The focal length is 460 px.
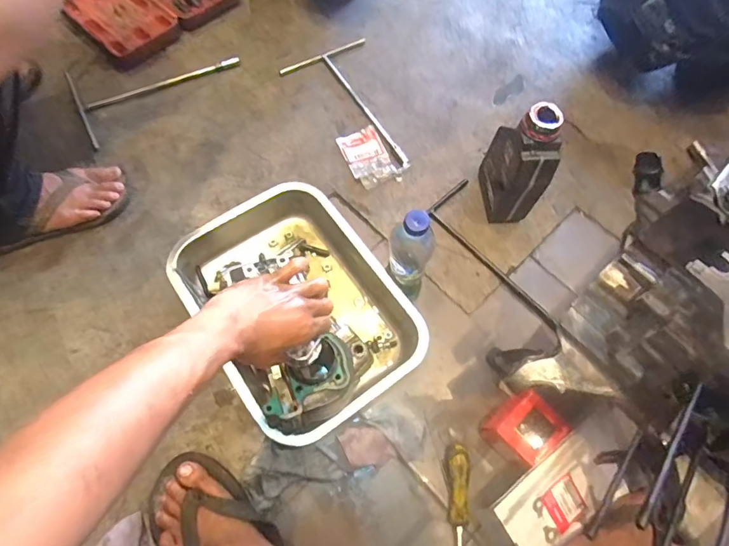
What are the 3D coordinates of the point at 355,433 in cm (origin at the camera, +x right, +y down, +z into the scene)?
(-1.2, 22.6, 65.1)

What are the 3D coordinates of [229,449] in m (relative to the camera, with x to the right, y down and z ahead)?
(-0.191, 0.251, 0.656)

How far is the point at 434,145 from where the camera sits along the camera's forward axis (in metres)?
0.91

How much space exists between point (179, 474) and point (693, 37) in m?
1.22

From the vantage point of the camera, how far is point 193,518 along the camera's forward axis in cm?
57.1

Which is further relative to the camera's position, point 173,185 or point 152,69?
point 152,69

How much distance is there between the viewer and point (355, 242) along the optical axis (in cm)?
72.9

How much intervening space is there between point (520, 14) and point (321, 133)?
25.35 inches

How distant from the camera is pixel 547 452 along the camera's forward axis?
0.61m

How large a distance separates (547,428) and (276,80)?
824 mm

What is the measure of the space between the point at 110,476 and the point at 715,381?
0.47 metres

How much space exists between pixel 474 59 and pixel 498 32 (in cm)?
12.8

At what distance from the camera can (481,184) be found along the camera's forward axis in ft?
2.87

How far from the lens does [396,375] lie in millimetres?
651

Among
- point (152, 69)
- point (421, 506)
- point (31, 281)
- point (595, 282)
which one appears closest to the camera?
point (595, 282)

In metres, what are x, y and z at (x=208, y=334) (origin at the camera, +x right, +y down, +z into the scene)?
(-0.125, 0.049, 0.372)

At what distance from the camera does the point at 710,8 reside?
882mm

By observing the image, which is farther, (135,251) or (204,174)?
(204,174)

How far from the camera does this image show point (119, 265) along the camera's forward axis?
75.5 cm

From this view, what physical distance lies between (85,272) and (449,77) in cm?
81.6

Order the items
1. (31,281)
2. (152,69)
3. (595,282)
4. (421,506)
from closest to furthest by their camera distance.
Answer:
(595,282), (421,506), (31,281), (152,69)

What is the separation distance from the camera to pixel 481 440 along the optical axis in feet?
2.27
